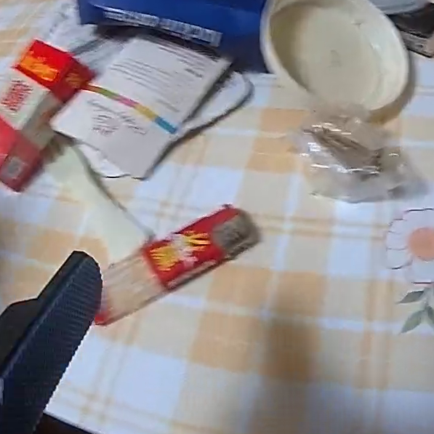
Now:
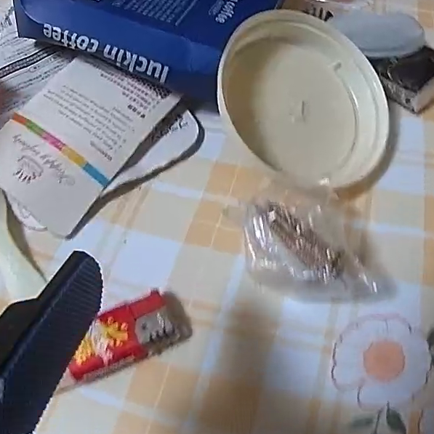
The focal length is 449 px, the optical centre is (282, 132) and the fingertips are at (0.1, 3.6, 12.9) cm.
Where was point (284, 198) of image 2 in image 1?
[328, 122]
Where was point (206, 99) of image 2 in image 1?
[251, 60]
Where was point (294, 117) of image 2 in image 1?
[328, 62]
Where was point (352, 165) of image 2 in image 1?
[381, 96]
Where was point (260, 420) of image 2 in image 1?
[327, 303]
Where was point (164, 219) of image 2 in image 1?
[227, 155]
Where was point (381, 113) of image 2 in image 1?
[400, 56]
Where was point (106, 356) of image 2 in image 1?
[191, 261]
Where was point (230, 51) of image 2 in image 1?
[267, 14]
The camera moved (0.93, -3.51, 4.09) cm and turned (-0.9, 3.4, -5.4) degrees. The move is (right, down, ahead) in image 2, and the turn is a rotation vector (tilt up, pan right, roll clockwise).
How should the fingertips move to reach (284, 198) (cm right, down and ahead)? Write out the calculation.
Match in image 1: (328, 122)
Lens distortion: small
Without the rotation = (328, 122) rotated by (0.9, -3.4, 5.4) degrees = (302, 118)
Parallax in y = 118 - 198 = -80 px
Pixels from centre = 118 - 132 = -14 px
Depth = (focal length × move down - pixels from centre × move ahead) / parallax = (449 × (-3.51) - (-14) × 4.09) / (-80) = (-1575.99 - (-57.26)) / (-80) = -1518.73 / (-80) = 19.0 cm
Right of the camera = (x - centre x) × depth / focal length = (284 - 282) × 19.0 / 449 = 0.1 cm
Down from the camera = (y - centre y) × depth / focal length = (198 - 132) × 19.0 / 449 = 2.8 cm
From the fingertips = (right, down, depth) - fingertips = (0.1, 2.8, 19.0) - (0.1, 3.6, 12.9) = (0.0, -0.8, 6.1) cm
If I closed now, would that point be between the fingertips? no
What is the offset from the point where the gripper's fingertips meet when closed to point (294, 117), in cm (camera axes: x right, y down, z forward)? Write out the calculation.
Match in image 1: (328, 62)
Lens distortion: small
Without the rotation = (328, 62) rotated by (0.9, -3.4, 5.4) degrees = (308, 58)
Parallax in y = 58 - 117 = -59 px
Pixels from centre = 58 - 132 = -74 px
Depth = (focal length × move down - pixels from centre × move ahead) / parallax = (449 × (-3.51) - (-74) × 4.09) / (-59) = (-1575.99 - (-302.66)) / (-59) = -1273.33 / (-59) = 21.6 cm
Right of the camera = (x - centre x) × depth / focal length = (294 - 282) × 21.6 / 449 = 0.6 cm
Down from the camera = (y - centre y) × depth / focal length = (117 - 132) × 21.6 / 449 = -0.7 cm
From the fingertips = (right, down, depth) - fingertips = (0.6, -0.7, 21.6) - (0.1, 3.6, 12.9) = (0.5, -4.3, 8.7) cm
If I closed now, would that point be between the fingertips? no
